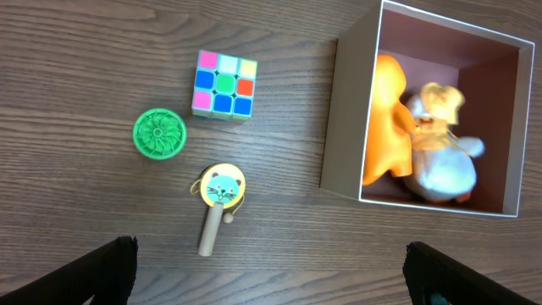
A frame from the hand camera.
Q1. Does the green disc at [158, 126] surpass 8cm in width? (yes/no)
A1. no

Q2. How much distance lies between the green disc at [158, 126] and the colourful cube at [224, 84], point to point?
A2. 8.1cm

